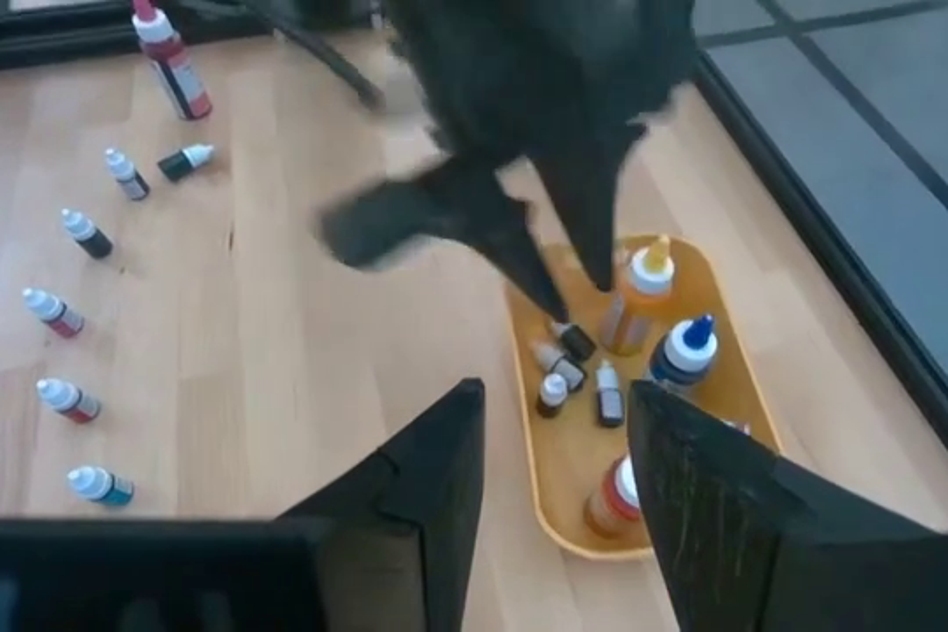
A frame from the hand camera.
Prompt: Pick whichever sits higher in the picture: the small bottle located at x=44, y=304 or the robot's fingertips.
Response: the small bottle located at x=44, y=304

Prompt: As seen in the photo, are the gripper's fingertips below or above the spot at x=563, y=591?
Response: above

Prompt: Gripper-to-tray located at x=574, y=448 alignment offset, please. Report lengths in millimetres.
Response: right 43 mm; down 172 mm

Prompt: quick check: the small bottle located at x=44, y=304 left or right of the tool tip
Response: left

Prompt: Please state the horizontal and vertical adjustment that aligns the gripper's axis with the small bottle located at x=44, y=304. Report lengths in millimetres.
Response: left 337 mm; down 81 mm

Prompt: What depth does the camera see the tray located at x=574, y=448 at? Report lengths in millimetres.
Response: 396 mm

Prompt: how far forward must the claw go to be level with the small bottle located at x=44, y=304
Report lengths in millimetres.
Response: 286 mm

